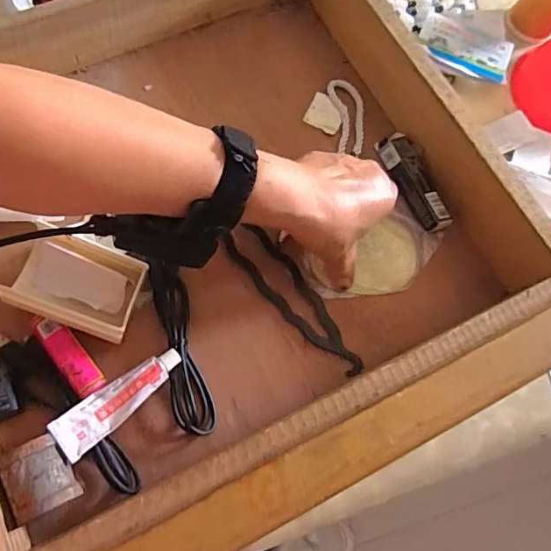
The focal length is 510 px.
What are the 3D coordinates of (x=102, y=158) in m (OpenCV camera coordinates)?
(-0.085, -0.057, 0.239)

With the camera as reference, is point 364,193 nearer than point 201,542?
No

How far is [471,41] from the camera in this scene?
1.769ft

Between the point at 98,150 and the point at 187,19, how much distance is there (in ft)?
0.99

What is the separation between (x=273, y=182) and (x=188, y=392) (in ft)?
0.55

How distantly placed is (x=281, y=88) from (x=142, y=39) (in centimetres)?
14.1

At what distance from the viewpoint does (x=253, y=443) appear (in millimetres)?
313

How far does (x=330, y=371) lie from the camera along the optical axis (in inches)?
15.95

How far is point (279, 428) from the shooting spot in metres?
0.32

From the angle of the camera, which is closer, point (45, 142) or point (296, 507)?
point (45, 142)

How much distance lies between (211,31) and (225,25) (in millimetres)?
15

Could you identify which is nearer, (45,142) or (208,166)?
(45,142)

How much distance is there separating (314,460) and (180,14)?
40.3 cm

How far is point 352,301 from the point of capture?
1.396ft

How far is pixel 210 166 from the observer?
27.8 cm

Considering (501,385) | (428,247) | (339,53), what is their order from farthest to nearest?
1. (339,53)
2. (428,247)
3. (501,385)

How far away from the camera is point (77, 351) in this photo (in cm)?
35.8

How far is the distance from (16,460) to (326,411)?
0.20 metres

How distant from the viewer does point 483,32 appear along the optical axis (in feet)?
1.79

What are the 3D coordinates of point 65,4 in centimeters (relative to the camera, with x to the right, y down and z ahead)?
(-17.2, -22.1, 39.0)

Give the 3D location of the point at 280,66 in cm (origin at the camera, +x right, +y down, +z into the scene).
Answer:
(0.2, -20.1, 48.7)

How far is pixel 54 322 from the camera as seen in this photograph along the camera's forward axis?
1.183 ft

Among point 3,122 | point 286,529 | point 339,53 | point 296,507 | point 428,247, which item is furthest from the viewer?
point 339,53
